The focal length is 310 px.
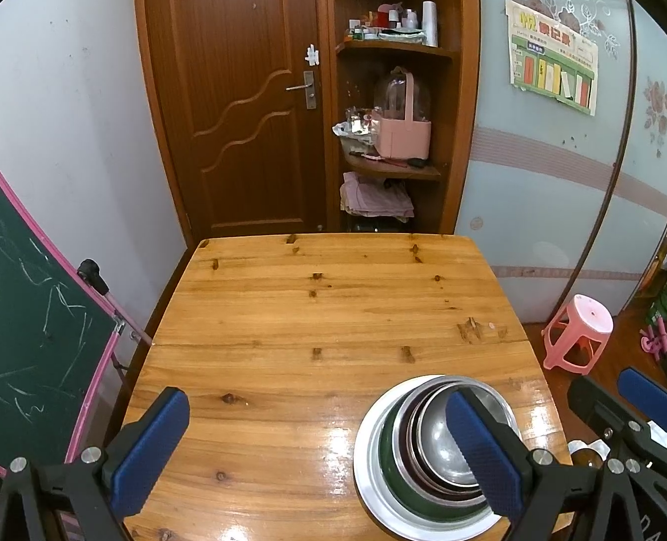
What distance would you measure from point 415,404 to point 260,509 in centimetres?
21.6

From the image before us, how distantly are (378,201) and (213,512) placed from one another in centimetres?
118.3

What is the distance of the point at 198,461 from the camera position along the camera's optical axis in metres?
0.305

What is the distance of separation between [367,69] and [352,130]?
33.3cm

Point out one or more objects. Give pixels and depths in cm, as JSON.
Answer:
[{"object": "wooden table", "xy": [317, 314], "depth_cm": 51.0}]

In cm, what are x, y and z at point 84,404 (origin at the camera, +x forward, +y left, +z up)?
(46.1, 55.1, -28.2)

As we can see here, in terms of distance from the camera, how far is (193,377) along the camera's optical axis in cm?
40.8

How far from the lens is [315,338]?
470mm

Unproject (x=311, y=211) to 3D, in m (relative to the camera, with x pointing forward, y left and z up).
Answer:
(1.663, 0.120, 0.326)

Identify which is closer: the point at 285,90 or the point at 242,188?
the point at 285,90

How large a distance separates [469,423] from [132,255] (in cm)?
141.1

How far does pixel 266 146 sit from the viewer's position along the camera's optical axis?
4.647 ft

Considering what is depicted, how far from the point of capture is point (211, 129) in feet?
4.365

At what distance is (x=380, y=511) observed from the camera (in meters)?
0.251

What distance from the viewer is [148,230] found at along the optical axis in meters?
1.282

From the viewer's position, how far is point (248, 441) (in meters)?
0.334

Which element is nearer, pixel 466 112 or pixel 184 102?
pixel 466 112

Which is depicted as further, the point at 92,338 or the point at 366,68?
the point at 366,68
